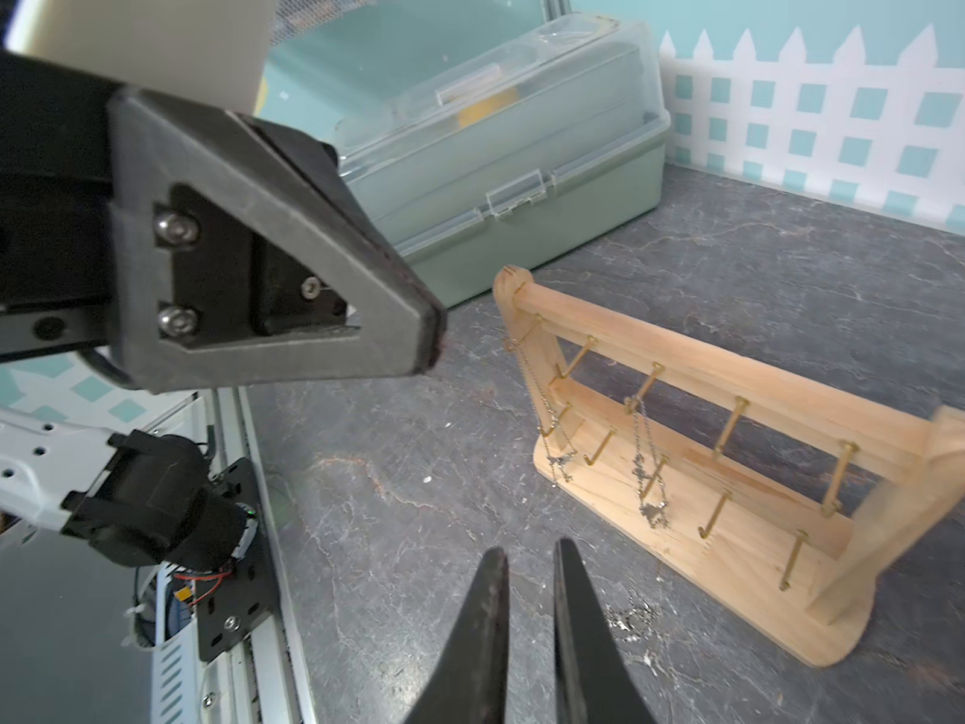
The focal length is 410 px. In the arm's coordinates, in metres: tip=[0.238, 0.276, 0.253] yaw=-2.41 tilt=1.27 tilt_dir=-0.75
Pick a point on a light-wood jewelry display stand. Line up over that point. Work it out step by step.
Light-wood jewelry display stand: at (739, 554)
Where the gripper would land: (630, 716)
Error right in the picture: about 0.091 m
Error up in the picture: about 0.080 m
Picture right, in the arm's axes = (cos(yaw), sin(yaw)) = (cos(-2.41), sin(-2.41)) = (-0.744, -0.668)
Picture up, in the arm's axes = (-sin(yaw), cos(yaw)) = (0.668, -0.744)
Move = error right * picture right + error up * picture up = 0.091 * (-0.744, -0.668) + 0.080 * (0.668, -0.744) = (-0.014, -0.120) m
Goal = tip + move = (0.238, 0.276) + (-0.014, -0.120) = (0.224, 0.156) m
Length of the move = sqrt((-0.014)^2 + (-0.120)^2) = 0.121 m
Lined up already (within 0.02 m)? 0.121 >= 0.02, so no
